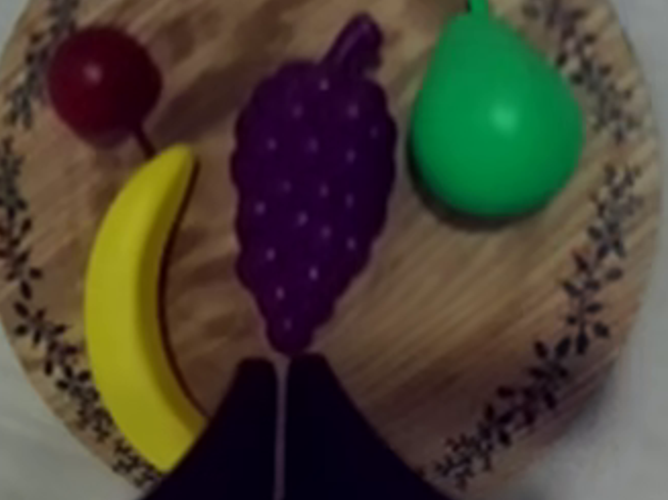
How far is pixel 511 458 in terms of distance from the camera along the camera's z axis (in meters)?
0.34

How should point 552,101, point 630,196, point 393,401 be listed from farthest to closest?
point 393,401, point 630,196, point 552,101

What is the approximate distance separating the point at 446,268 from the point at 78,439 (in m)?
0.20

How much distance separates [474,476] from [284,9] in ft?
0.76

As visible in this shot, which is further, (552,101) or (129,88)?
(129,88)

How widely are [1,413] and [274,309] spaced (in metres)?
0.18

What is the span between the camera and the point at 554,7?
32.6 centimetres

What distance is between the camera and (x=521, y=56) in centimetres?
28.6

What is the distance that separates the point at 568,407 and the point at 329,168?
14.6 cm

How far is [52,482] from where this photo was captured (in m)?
0.39

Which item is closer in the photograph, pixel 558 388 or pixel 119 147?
pixel 558 388

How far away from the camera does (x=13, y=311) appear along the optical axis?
378 mm

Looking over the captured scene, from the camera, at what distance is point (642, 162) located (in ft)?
1.05

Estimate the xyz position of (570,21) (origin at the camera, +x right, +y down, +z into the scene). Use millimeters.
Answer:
(105, -98, 324)

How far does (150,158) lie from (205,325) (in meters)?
0.08

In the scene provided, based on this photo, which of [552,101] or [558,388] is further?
[558,388]

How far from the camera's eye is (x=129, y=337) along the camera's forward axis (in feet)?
1.10

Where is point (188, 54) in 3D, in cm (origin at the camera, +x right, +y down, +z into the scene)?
(-6.9, -9.4, 36.6)

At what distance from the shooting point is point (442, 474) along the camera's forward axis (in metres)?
0.34

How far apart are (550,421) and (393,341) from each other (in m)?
0.08

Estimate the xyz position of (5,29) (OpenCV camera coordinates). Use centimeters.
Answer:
(-17.4, -11.8, 38.4)

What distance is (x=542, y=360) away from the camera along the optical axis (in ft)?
1.09

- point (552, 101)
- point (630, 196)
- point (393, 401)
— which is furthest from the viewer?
point (393, 401)
